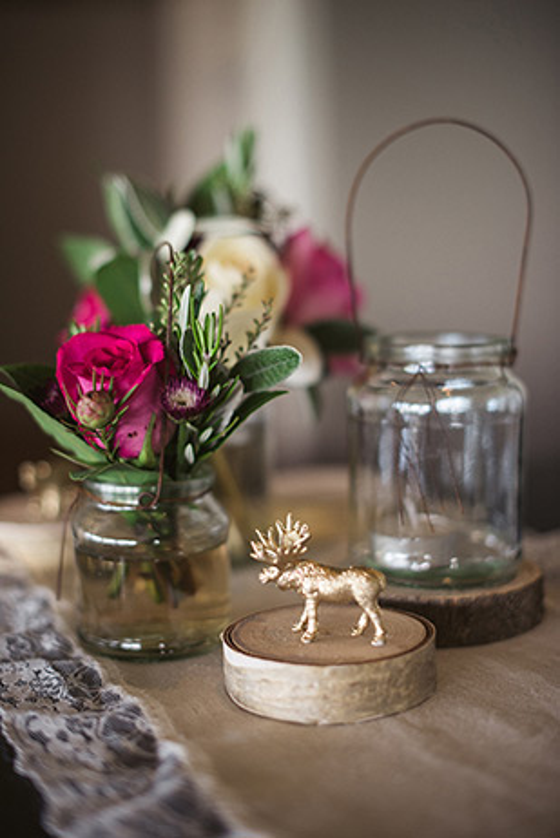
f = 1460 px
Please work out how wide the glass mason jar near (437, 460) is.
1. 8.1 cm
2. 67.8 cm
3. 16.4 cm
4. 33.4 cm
1.
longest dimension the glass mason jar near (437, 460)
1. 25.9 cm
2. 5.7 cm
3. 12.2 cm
3.
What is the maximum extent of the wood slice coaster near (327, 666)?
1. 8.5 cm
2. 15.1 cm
1.
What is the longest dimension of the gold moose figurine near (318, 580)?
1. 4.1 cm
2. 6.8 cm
2.
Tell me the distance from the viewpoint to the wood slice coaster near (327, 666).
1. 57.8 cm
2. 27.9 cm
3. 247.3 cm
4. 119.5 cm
1.
